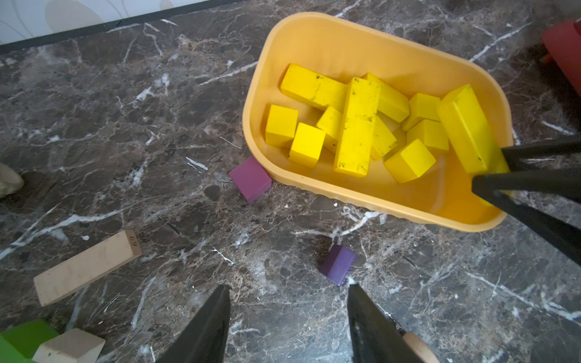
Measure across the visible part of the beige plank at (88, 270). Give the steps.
Physical size ≈ 2.6 cm
Edges: (79, 253), (94, 281)
Size in pixels = √((94 - 79)² + (281 - 253)²) = 32 px
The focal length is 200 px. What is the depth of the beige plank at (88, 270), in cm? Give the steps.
Depth = focal length × physical size / size in pixels = 200 × 2.6 / 32 = 16.2 cm
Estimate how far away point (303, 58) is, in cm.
23.5
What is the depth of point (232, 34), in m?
0.265
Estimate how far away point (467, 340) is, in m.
0.207
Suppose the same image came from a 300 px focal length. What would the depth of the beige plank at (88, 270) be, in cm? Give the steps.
Depth = focal length × physical size / size in pixels = 300 × 2.6 / 32 = 24.4 cm
